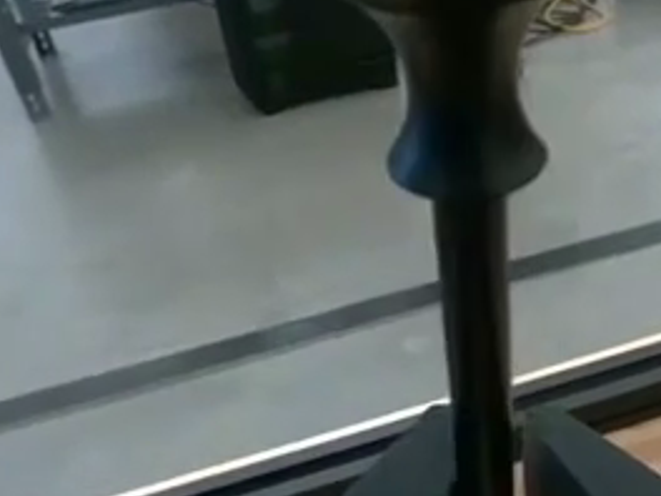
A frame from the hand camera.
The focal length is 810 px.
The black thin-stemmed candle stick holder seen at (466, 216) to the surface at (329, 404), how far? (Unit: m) 1.5 meters
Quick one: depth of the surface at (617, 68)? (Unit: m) 2.5 meters
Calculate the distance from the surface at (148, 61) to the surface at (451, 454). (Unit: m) 3.1 meters
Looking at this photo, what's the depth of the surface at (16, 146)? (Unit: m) 2.6 meters
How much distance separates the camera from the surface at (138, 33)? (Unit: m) 3.3 meters
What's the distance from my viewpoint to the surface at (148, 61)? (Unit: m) 3.0 meters
